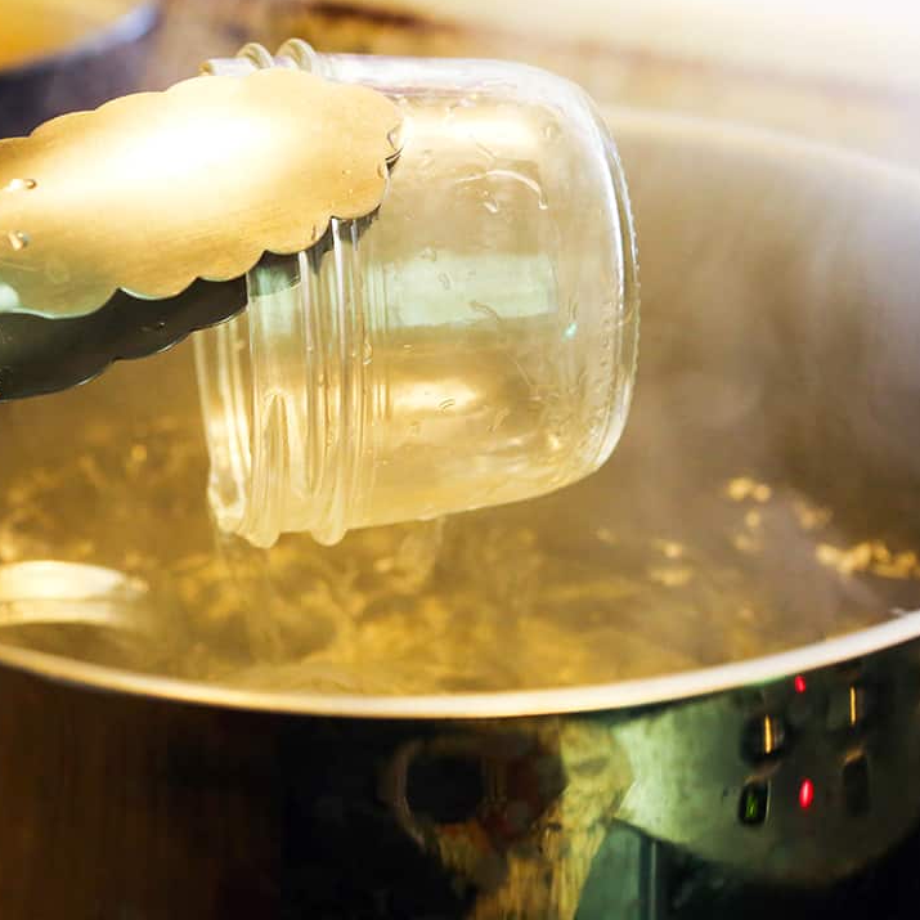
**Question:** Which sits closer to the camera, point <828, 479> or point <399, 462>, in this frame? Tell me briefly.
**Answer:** Point <399, 462>.

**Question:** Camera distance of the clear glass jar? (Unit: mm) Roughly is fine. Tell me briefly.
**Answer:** That's 439 mm.

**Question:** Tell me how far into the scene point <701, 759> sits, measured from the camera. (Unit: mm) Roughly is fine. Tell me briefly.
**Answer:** It's about 366 mm away.

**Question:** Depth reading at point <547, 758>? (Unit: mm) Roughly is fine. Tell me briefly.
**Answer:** Estimated at 361 mm.

